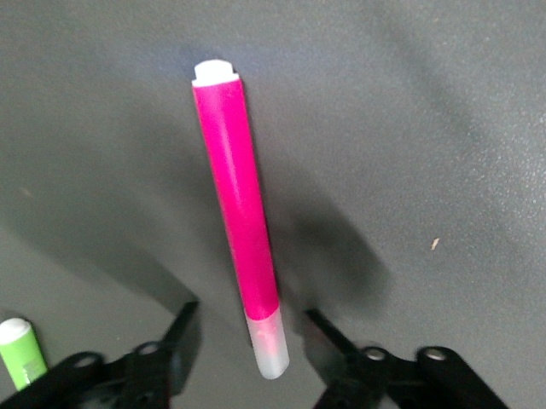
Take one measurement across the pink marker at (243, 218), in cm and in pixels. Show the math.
Actual size ≈ 1.4 cm
Opposite edges: (225, 222), (263, 215)
Size in the image = √((263 − 225)² + (222 − 215)²) = 39 px
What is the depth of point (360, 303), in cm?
13.9
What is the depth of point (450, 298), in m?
0.13
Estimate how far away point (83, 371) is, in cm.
10.2
